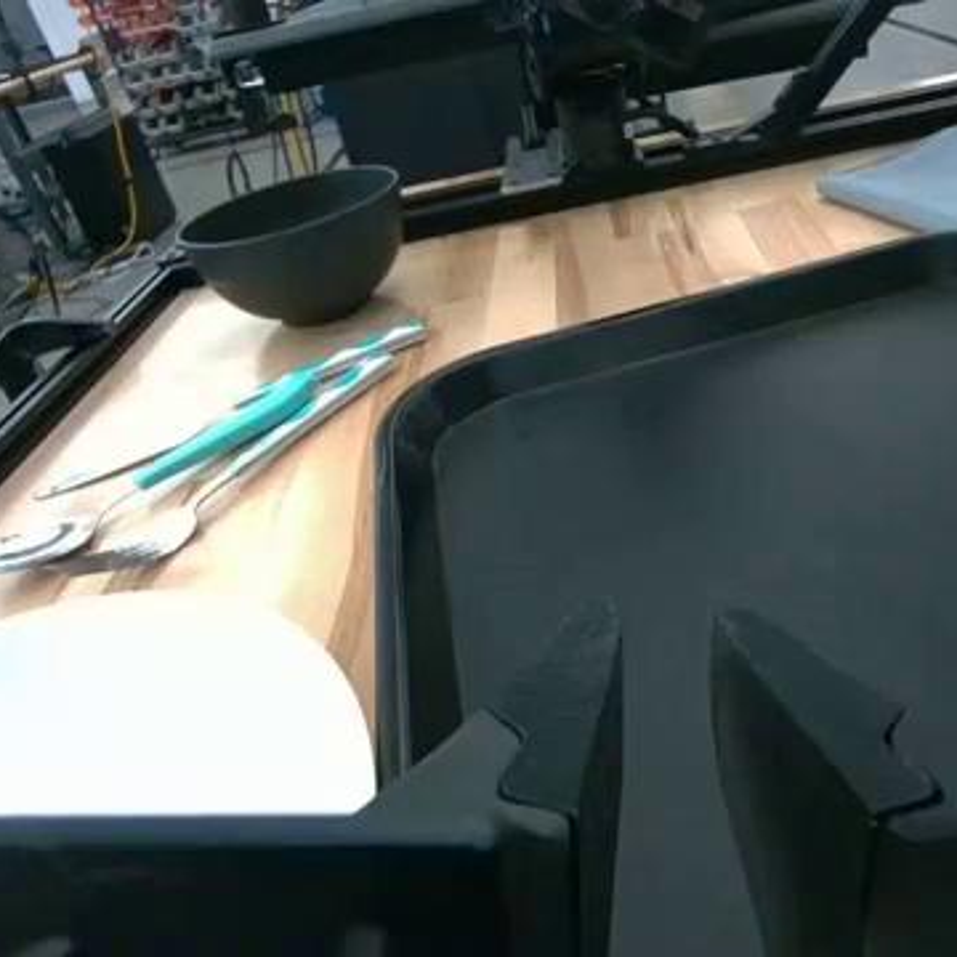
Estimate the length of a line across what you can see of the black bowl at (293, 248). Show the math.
Physical span: about 13.1 cm
Opposite edges: (199, 275), (399, 231)
Span in pixels = sqrt((399 - 199)^2 + (275 - 231)^2) = 205 px
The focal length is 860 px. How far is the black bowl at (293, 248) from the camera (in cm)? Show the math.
Depth = focal length * physical span / span in pixels = 860 * 13.1 / 205 = 55.0 cm
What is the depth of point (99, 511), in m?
0.43
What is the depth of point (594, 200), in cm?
69.0
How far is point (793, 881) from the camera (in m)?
0.07
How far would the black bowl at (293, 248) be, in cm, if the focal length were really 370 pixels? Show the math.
Depth = focal length * physical span / span in pixels = 370 * 13.1 / 205 = 23.6 cm
